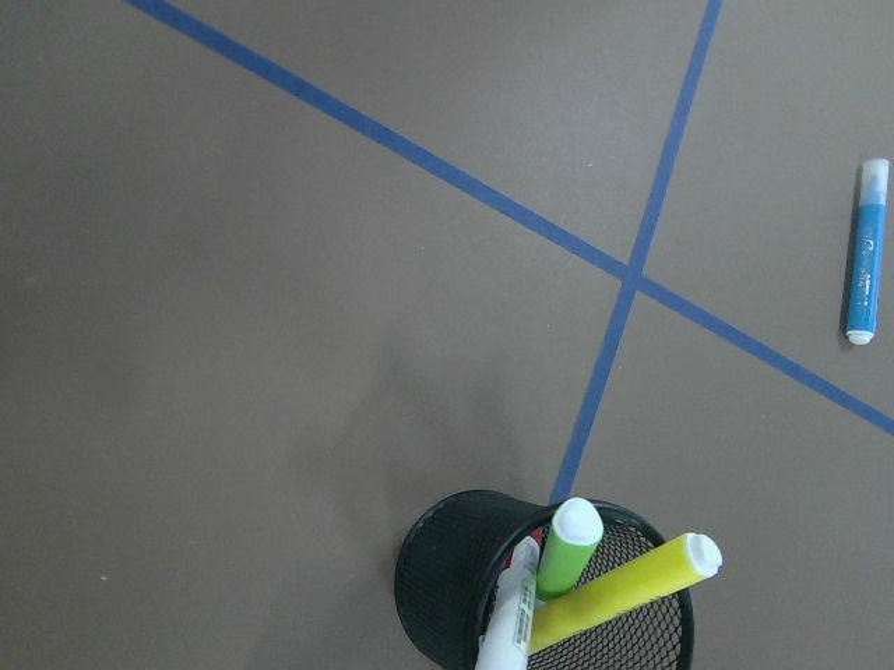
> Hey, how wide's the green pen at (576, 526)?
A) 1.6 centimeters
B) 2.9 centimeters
A) 1.6 centimeters
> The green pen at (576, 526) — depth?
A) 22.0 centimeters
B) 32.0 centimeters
A) 22.0 centimeters
